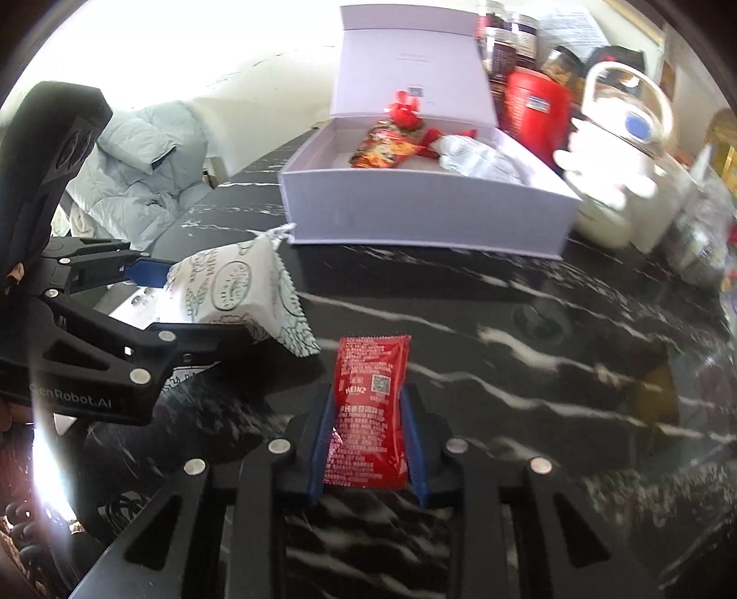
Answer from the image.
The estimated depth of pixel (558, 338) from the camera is 14.8 centimeters.
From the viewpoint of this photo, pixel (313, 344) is 14.2 centimeters away.
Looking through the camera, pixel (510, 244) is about 19.5 centimeters away.
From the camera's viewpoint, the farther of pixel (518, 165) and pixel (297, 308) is pixel (518, 165).
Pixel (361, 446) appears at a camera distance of 11.2 centimeters.
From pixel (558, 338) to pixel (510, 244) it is 8.5 centimeters.
